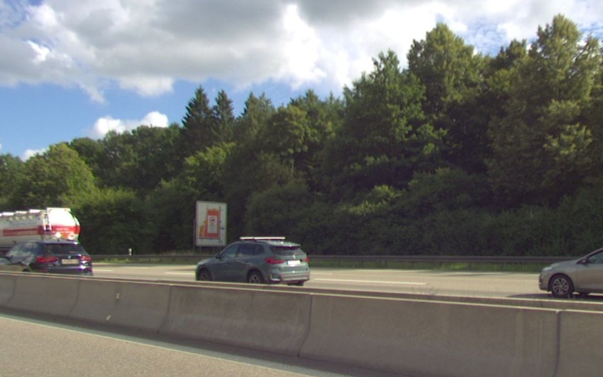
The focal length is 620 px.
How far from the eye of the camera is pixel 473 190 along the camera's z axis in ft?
141

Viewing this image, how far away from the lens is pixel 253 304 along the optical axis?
30.0ft

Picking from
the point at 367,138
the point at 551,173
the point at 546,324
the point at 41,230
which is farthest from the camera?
the point at 367,138

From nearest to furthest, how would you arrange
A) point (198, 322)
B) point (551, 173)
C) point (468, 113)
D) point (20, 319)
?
point (198, 322)
point (20, 319)
point (551, 173)
point (468, 113)

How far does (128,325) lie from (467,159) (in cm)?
4413

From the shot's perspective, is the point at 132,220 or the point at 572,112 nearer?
the point at 572,112

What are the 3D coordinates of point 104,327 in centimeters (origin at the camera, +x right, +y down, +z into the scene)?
(-359, 250, 1183)

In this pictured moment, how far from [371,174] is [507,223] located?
625 inches

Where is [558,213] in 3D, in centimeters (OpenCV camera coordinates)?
(1523, 138, 3549)

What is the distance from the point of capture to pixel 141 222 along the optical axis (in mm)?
78216

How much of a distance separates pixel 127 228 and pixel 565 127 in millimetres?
52149

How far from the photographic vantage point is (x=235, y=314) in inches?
370

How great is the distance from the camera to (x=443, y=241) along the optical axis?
1583 inches

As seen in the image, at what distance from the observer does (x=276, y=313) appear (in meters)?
8.80

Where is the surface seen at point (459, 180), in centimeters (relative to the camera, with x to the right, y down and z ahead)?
(1084, -55, 4185)

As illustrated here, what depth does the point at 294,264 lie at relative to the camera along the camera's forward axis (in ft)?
61.0

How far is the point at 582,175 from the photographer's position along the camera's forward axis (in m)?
40.1

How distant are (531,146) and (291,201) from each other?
73.3ft

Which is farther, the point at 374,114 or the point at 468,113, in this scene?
the point at 468,113

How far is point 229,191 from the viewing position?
7414 centimetres

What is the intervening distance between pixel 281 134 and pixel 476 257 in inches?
1315

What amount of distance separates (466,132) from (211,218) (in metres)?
24.0

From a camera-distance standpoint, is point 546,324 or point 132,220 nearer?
point 546,324
